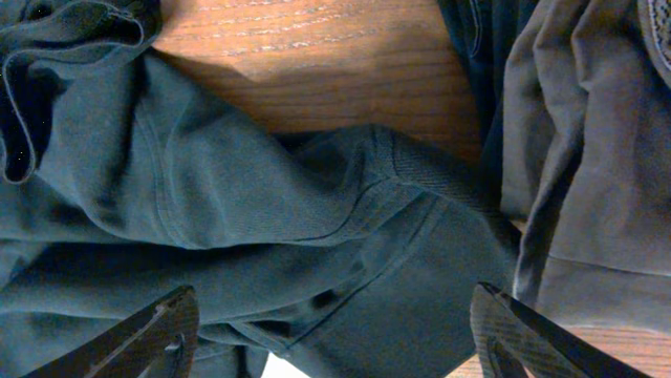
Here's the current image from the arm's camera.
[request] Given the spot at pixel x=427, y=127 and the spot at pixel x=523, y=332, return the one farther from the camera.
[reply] The spot at pixel x=427, y=127.
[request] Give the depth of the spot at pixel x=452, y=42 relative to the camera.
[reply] 164 millimeters.
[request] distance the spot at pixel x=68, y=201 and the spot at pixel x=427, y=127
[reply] 235 millimeters.
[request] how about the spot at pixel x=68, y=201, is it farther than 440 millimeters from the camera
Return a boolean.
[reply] False
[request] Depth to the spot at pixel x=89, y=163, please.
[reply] 204 millimeters.
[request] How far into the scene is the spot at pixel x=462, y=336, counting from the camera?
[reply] 196 millimeters.
